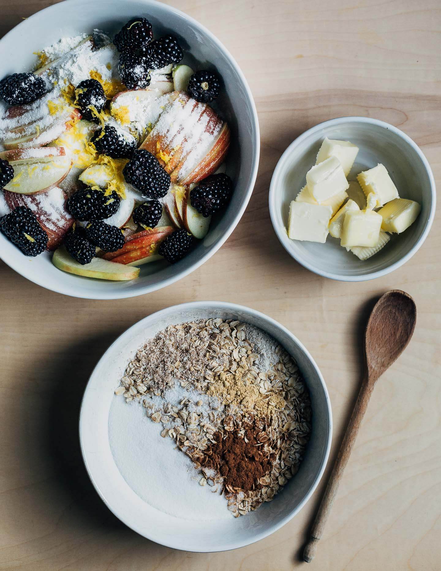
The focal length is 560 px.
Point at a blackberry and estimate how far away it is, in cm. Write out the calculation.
Pixel: (93, 204)
Edge pixels: (67, 206), (118, 203)
Apparent size = √((118 - 67)² + (206 - 203)²) = 51 px
True size ≈ 3.2 cm
Distance = focal length · true size / apparent size = 560 · 3.2 / 51 = 35.1 cm
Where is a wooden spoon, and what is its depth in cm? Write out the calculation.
Pixel: (378, 358)
Edge pixels: (307, 561), (403, 292)
Apparent size = √((403 - 307)² + (561 - 292)²) = 286 px
True size ≈ 20.5 cm
Distance = focal length · true size / apparent size = 560 · 20.5 / 286 = 40.1 cm
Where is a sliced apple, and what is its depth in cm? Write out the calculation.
Pixel: (94, 268)
Edge pixels: (52, 260), (137, 276)
Apparent size = √((137 - 52)² + (276 - 260)²) = 86 px
True size ≈ 5.7 cm
Distance = focal length · true size / apparent size = 560 · 5.7 / 86 = 37.1 cm
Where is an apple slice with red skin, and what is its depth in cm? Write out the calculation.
Pixel: (139, 243)
Edge pixels: (103, 257), (173, 228)
Apparent size = √((173 - 103)² + (257 - 228)²) = 76 px
True size ≈ 5.0 cm
Distance = focal length · true size / apparent size = 560 · 5.0 / 76 = 36.8 cm
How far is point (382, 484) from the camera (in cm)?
41.1
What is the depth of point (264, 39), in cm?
38.8
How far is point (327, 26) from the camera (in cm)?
38.9
